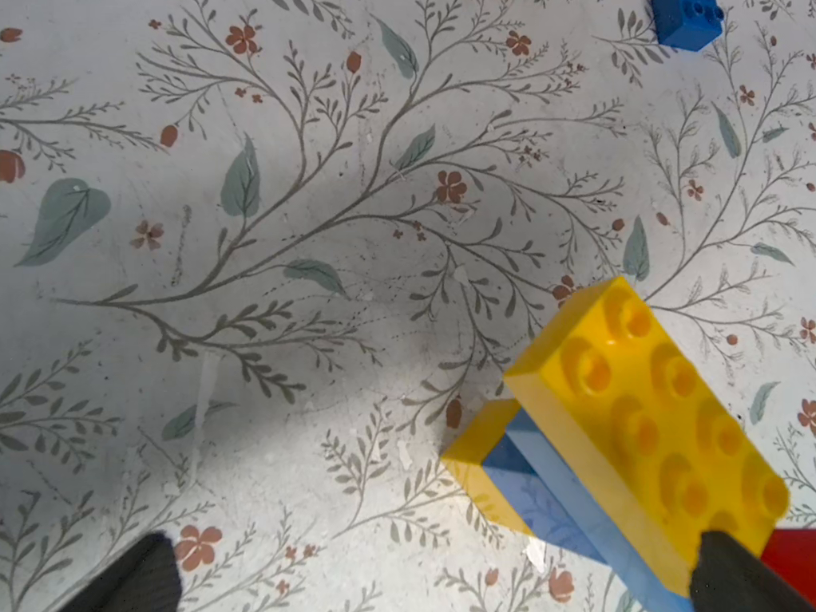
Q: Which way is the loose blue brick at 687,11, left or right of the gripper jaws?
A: It's right for the loose blue brick at 687,11.
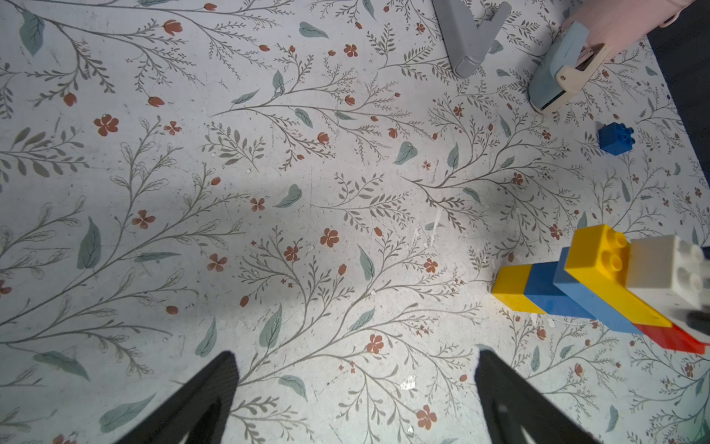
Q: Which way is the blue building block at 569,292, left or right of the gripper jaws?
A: It's right for the blue building block at 569,292.
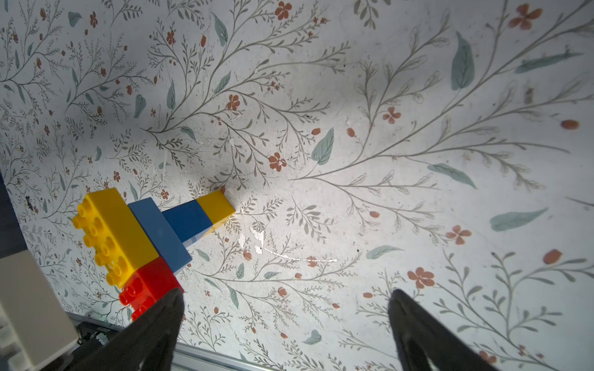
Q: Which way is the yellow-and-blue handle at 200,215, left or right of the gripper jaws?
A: It's left for the yellow-and-blue handle at 200,215.
